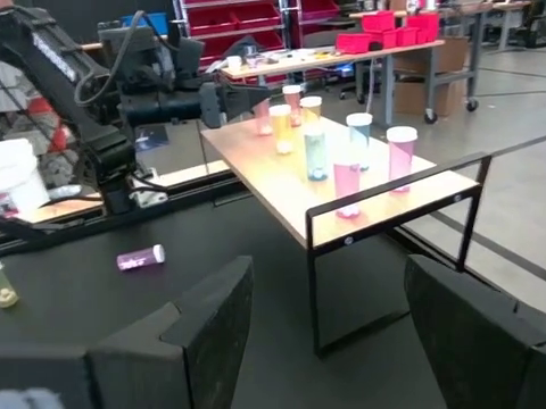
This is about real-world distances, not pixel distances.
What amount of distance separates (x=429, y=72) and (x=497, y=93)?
1.385 metres

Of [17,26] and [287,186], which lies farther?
[17,26]

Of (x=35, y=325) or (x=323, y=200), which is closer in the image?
(x=323, y=200)

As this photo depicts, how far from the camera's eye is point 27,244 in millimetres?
634

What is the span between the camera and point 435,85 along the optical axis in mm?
3288

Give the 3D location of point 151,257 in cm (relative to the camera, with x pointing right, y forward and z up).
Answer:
(-18.1, 56.1, -7.9)

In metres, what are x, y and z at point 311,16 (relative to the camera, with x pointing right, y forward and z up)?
(0.471, 4.459, 2.296)

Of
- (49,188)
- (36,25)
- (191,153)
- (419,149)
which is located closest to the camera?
(36,25)

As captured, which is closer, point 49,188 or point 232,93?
point 232,93

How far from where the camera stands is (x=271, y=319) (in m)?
0.437

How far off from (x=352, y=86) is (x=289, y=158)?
15.067 ft

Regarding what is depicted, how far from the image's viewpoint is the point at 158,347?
2.25 inches

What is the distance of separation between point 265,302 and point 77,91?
1.309 feet

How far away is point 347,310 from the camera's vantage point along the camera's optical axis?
433mm

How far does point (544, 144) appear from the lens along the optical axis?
2715mm

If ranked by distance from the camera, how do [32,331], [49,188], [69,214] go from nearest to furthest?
[32,331] < [69,214] < [49,188]

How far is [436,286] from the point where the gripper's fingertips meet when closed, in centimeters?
3.3

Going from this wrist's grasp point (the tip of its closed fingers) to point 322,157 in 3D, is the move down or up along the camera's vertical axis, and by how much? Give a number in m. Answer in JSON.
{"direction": "up", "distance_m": 0.072}

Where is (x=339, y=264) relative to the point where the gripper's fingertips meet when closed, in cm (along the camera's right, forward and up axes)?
(7.7, 40.3, -6.4)

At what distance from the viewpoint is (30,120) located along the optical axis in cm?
250.2

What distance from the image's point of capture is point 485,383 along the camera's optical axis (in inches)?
2.61

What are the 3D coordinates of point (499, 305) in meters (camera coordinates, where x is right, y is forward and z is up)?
(0.044, 0.069, -0.020)

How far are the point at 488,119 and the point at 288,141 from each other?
11.703 feet

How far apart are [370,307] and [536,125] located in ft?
11.551

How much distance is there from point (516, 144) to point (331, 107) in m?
1.998

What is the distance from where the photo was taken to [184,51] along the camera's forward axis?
0.511 m

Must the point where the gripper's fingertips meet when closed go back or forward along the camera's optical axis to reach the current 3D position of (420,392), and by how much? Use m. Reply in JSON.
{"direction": "forward", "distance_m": 0.224}
